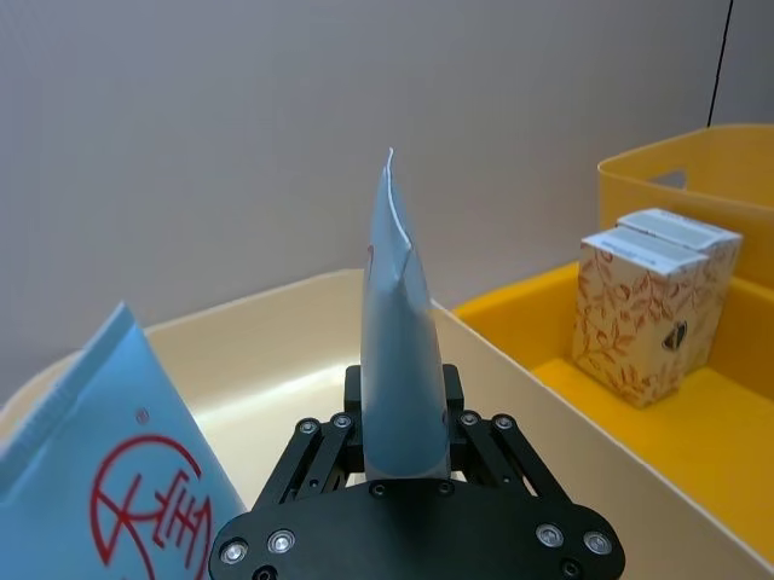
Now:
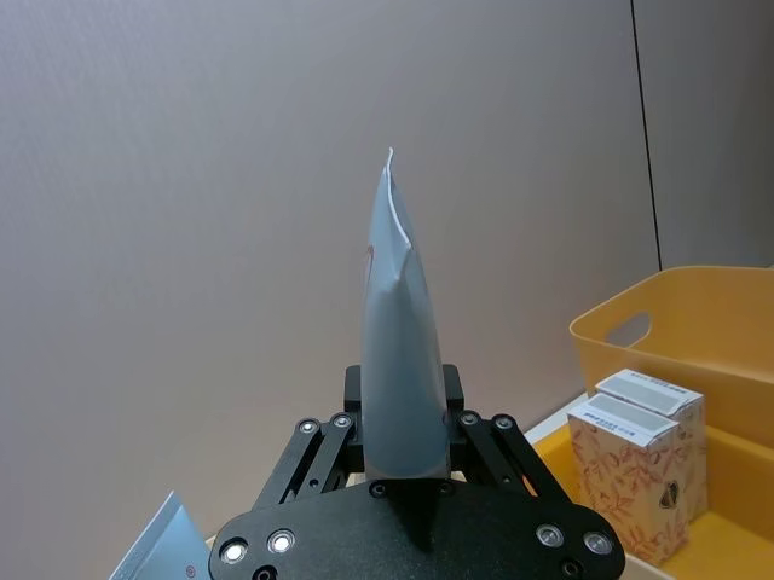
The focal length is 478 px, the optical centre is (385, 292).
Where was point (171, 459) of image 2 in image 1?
[130, 232]
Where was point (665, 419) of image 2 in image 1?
[694, 253]
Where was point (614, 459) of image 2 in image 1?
[625, 292]
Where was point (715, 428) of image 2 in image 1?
[742, 278]
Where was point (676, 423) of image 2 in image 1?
[706, 257]
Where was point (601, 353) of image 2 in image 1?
[629, 192]
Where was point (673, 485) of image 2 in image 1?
[682, 326]
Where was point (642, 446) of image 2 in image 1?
[663, 274]
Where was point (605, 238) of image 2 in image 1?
[657, 80]
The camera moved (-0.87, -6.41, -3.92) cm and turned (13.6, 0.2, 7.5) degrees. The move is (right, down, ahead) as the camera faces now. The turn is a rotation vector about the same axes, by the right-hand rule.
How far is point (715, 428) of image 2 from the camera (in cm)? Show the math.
Same point in image 1: (742, 278)
Lens distortion: small
Corrected for the turn = (742, 278) rotated by (-13.6, -0.2, -7.5) degrees = (745, 345)
Disparity in y = 345 − 428 = -83 px
Pixels from centre = 345 − 292 = 53 px
Depth = (focal length × move down − pixels from centre × move ahead) ÷ disparity = (478 × (-6.41) − 53 × (-3.92)) ÷ (-83) = (-3063.98 − (-207.76)) ÷ (-83) = -2856.22 ÷ (-83) = 34.4 cm
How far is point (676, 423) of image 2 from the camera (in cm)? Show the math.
Same point in image 1: (706, 257)
Lens distortion: small
Corrected for the turn = (706, 257) rotated by (-13.6, -0.2, -7.5) degrees = (704, 329)
Disparity in y = 329 − 423 = -94 px
Pixels from centre = 329 − 292 = 37 px
Depth = (focal length × move down − pixels from centre × move ahead) ÷ disparity = (478 × (-6.41) − 37 × (-3.92)) ÷ (-94) = (-3063.98 − (-145.04)) ÷ (-94) = -2918.94 ÷ (-94) = 31.1 cm
